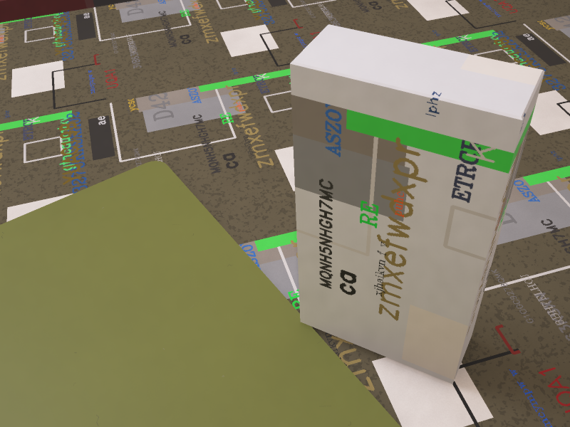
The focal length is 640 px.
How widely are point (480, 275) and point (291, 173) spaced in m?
0.22

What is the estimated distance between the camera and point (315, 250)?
1.080 feet

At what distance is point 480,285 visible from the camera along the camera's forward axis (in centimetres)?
29.7

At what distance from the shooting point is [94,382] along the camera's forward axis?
356mm

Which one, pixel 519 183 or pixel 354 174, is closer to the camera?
pixel 354 174

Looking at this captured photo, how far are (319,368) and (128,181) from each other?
21.5 cm

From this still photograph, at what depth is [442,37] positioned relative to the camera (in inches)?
24.48

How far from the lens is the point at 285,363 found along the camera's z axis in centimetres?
36.0

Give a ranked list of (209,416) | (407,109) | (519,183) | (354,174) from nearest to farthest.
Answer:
(407,109) < (354,174) < (209,416) < (519,183)

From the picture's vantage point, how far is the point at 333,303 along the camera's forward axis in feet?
1.15

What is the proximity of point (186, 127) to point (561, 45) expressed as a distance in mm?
361

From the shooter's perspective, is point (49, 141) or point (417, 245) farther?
point (49, 141)

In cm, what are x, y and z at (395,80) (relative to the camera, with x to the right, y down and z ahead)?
(4.3, -5.1, 24.6)

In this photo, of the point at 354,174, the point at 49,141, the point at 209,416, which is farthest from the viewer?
the point at 49,141

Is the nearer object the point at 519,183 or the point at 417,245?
the point at 417,245

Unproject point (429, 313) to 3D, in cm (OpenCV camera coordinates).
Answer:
(7.2, 5.0, 31.7)

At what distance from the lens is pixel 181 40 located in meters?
0.64

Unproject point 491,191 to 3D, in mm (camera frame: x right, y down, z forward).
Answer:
(81, -9, 251)

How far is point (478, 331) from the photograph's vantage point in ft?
1.22

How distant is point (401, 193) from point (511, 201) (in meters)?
0.21

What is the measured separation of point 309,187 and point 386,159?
0.05 metres

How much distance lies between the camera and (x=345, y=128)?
26.7 centimetres

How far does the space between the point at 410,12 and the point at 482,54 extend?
105 mm
